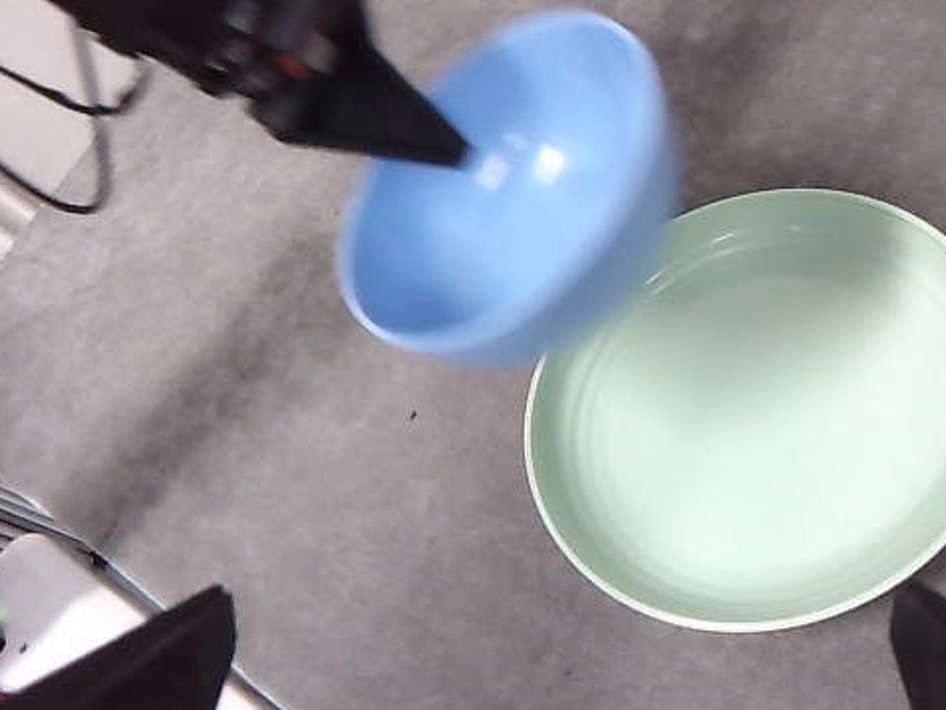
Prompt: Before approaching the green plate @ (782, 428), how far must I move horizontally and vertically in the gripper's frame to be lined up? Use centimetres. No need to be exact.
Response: right 9 / down 8

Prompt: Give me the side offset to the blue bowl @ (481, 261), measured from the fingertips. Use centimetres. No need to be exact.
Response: left 4

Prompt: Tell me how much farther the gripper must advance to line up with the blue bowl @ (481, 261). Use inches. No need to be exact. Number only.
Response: 12

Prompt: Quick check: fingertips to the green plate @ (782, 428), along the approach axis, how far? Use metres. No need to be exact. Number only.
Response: 0.24

